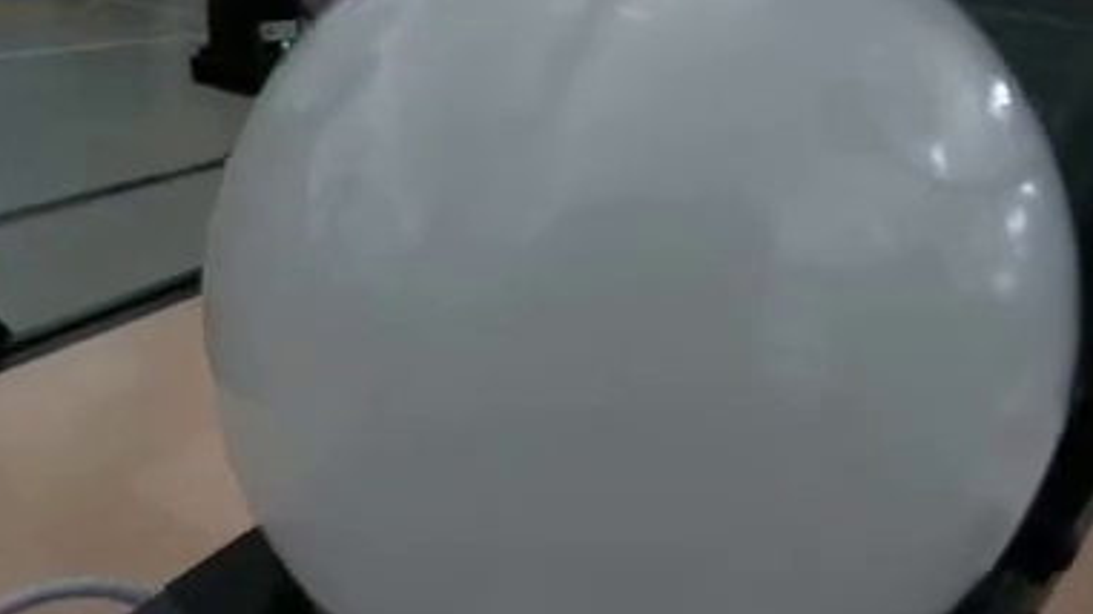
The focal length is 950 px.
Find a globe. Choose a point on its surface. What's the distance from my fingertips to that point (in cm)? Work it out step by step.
Where the fingertips would meet: pixel (554, 523), depth ≈ 10.9 cm
Globe: pixel (641, 299), depth ≈ 5.0 cm
Ahead = object depth - fingertip depth = 5.0 - 10.9 = -5.9 cm
Right of the fingertips ≈ -0.1 cm
Down from the fingertips ≈ -2.2 cm
Straight-line distance = sqrt(ahead^2 + right^2 + down^2) = sqrt((-5.9)^2 + (-0.1)^2 + (-2.2)^2) = 6.3 cm
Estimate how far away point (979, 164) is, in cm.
5.3
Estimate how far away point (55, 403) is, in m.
0.282
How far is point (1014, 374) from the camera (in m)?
0.052
